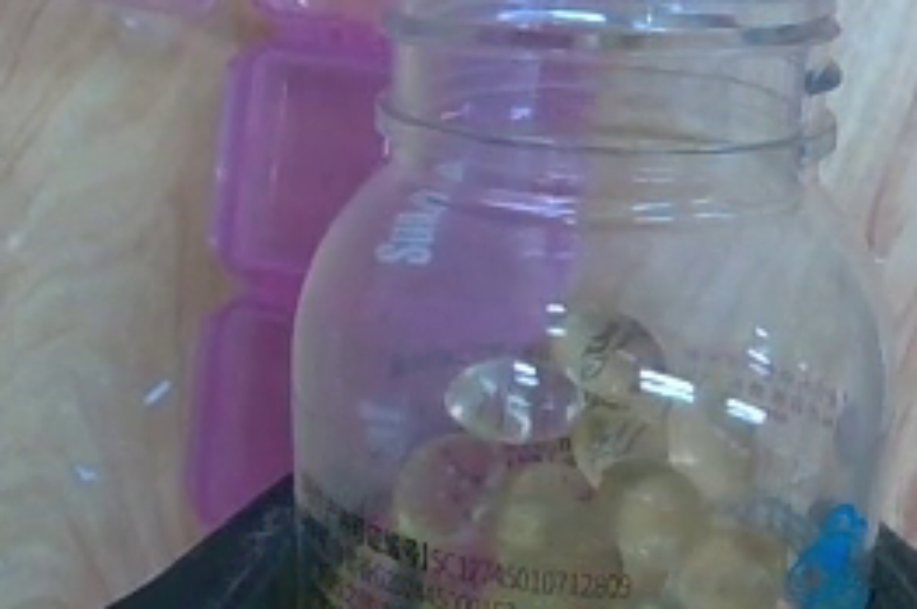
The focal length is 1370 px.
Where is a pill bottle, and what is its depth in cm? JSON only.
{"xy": [593, 351], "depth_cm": 10.1}
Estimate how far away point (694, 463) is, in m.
0.10
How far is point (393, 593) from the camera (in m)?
0.11
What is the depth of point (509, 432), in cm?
10.2
